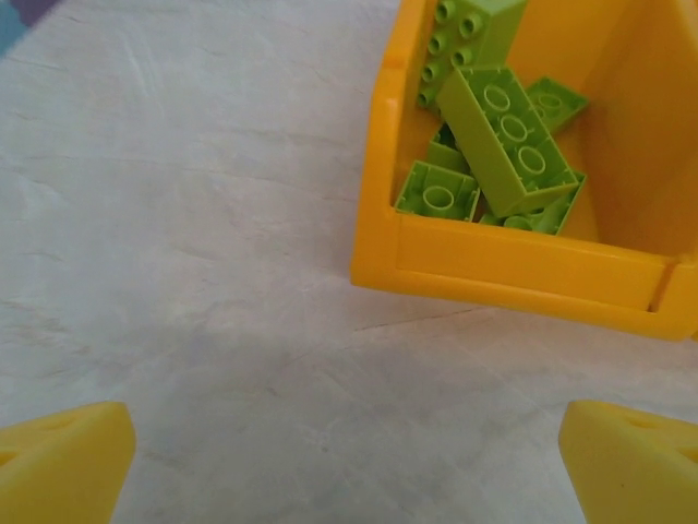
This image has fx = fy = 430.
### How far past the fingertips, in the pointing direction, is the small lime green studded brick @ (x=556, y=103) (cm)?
The small lime green studded brick @ (x=556, y=103): 18.2 cm.

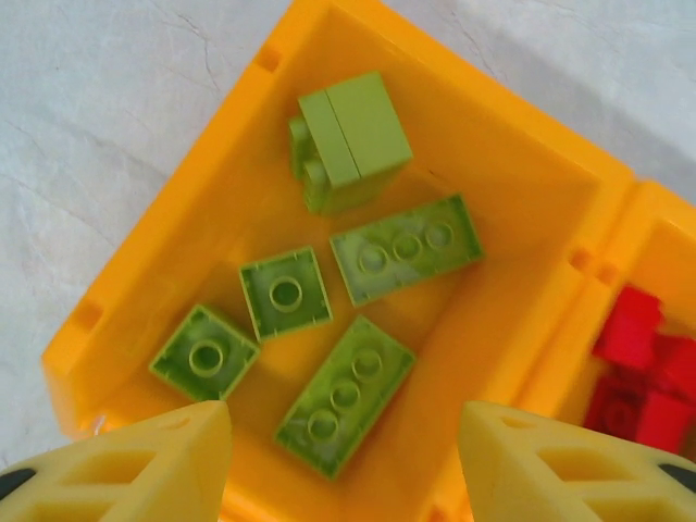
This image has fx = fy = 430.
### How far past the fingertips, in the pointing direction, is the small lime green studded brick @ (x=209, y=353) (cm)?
The small lime green studded brick @ (x=209, y=353): 6.9 cm.

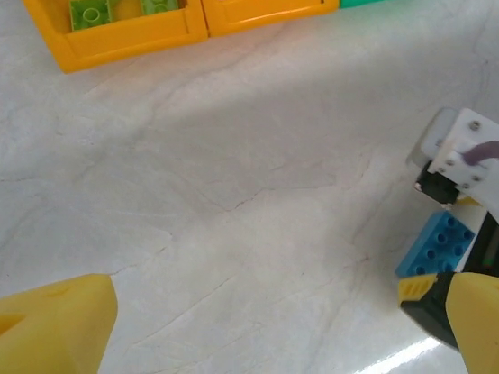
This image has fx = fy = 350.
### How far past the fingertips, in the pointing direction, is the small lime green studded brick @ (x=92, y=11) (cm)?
The small lime green studded brick @ (x=92, y=11): 25.5 cm.

